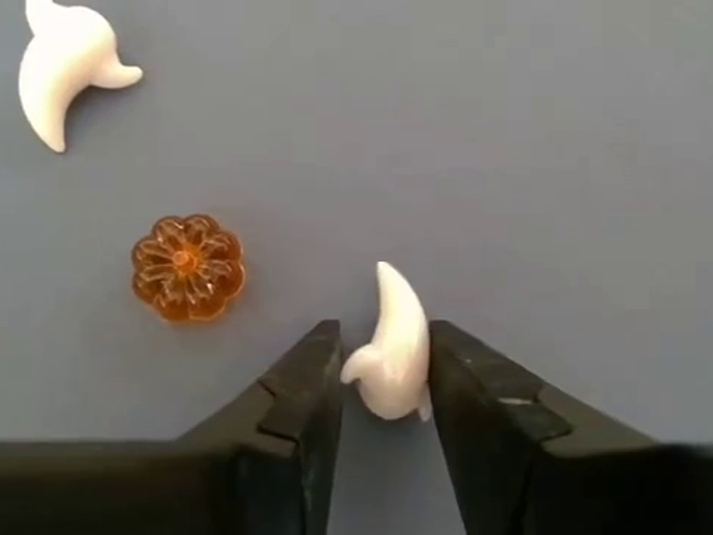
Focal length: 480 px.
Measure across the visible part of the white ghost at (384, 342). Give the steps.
Physical span ≈ 3.4 cm
Endpoints: (383, 262), (386, 419)
Apparent span = √((386 − 383)² + (419 − 262)²) = 157 px
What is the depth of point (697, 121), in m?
0.130
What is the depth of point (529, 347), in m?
0.112
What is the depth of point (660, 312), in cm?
11.8
